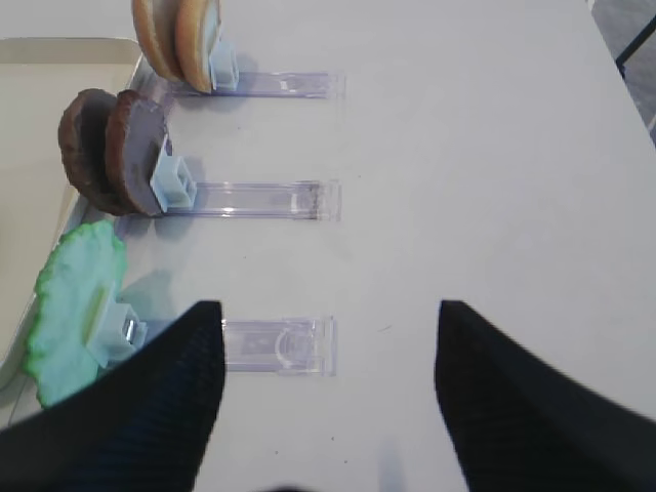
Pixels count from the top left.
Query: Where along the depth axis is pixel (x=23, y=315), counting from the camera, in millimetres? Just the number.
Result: 335
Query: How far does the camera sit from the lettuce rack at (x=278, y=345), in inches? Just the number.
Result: 13.2
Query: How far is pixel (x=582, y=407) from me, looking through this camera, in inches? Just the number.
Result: 2.9
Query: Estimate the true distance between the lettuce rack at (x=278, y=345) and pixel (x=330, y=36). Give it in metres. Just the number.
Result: 0.364
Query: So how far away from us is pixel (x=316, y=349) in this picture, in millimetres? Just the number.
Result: 333
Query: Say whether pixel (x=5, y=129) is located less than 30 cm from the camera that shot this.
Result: no
